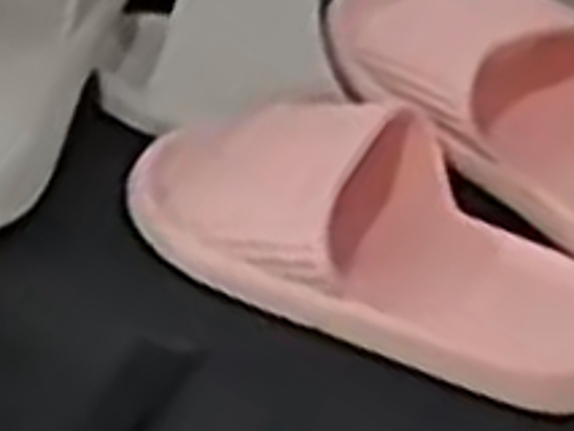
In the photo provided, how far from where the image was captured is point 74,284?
778 mm

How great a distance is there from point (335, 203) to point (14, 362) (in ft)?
0.48

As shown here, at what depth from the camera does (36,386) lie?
70.1 centimetres

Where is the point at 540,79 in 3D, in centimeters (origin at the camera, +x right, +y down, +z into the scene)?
(11.7, -6.3, 82.2)

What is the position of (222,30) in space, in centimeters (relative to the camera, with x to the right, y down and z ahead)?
(-3.2, -9.3, 90.9)

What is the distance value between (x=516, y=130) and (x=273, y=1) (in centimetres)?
17.2

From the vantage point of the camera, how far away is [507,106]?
2.657ft

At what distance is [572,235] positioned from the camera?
80.1 cm

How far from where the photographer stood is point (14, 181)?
840mm

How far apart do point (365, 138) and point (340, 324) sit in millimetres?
89

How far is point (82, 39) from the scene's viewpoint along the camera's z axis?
0.93 meters

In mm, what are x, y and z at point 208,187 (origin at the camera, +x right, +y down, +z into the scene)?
(-34, -12, 792)

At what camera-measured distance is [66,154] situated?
873 millimetres

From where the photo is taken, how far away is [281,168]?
793mm

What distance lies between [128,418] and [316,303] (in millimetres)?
111

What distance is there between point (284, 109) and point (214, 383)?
7.53 inches

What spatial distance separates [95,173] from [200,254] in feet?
0.33

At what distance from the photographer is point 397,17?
2.857ft
